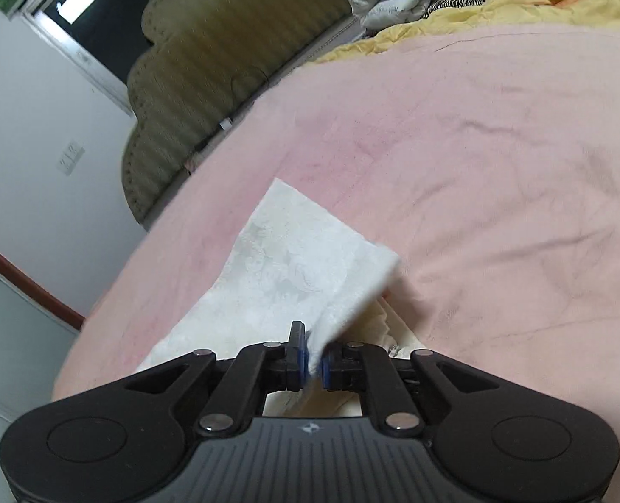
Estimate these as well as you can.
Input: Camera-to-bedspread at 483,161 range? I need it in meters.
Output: 0.16 m.
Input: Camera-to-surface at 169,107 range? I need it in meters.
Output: 1.32 m.
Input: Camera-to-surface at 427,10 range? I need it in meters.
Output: 0.51 m.
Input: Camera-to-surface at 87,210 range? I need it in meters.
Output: 1.41 m.
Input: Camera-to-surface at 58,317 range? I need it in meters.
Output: 1.47 m.
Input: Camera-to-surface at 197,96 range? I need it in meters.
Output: 1.35 m.
